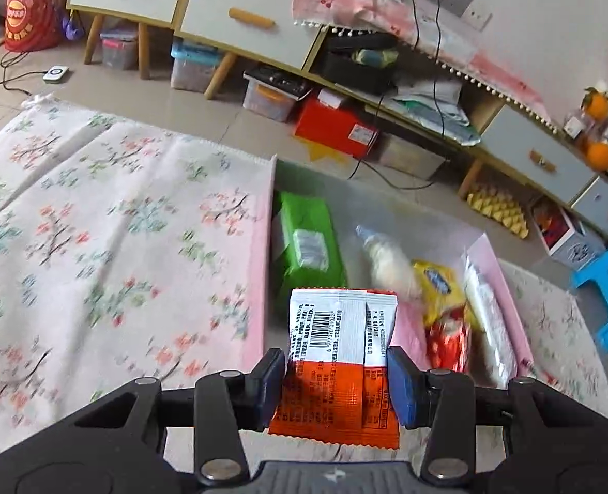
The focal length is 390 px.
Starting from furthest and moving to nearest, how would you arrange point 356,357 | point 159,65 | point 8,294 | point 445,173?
point 445,173
point 159,65
point 8,294
point 356,357

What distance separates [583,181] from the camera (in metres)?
1.053

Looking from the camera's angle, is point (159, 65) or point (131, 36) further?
point (159, 65)

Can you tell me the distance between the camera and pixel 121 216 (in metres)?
0.279

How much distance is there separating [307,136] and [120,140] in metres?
0.801

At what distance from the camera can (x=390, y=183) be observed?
1.106 metres

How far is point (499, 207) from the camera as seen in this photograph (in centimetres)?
124.5

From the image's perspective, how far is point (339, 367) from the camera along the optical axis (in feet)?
0.465

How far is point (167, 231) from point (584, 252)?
4.943ft

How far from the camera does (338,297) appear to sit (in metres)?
0.162

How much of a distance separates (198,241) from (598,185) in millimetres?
1347

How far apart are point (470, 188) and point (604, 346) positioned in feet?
2.530

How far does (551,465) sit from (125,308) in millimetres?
245

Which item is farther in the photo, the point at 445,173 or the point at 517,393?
the point at 445,173

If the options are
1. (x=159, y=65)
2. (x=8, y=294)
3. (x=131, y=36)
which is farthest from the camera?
(x=159, y=65)

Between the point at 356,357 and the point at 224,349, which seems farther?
the point at 224,349

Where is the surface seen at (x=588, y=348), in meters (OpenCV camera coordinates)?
(0.395, 0.138, 0.417)

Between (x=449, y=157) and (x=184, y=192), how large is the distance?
0.987 metres

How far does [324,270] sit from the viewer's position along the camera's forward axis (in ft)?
0.854

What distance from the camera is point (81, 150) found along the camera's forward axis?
12.13 inches

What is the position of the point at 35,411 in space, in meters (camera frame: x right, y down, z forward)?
(-0.156, 0.090, 0.166)

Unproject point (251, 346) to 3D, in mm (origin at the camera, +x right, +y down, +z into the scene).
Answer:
(-32, 59, 225)

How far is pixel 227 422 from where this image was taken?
0.075m
